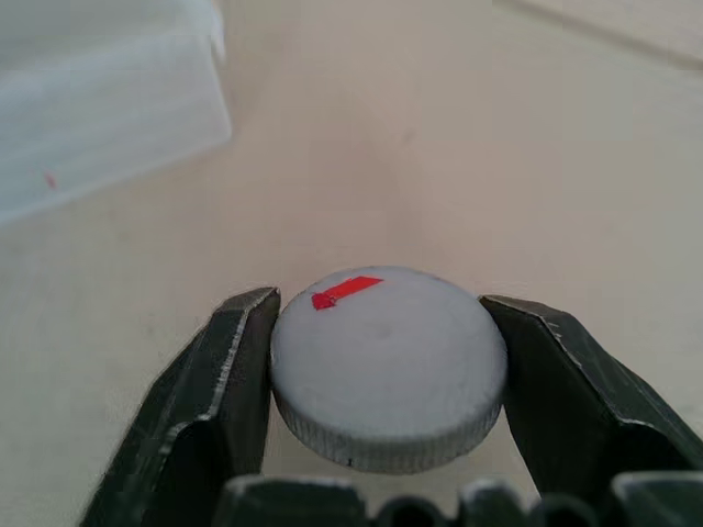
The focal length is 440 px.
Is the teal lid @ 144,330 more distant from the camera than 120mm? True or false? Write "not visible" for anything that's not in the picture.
not visible

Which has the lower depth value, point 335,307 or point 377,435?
point 377,435

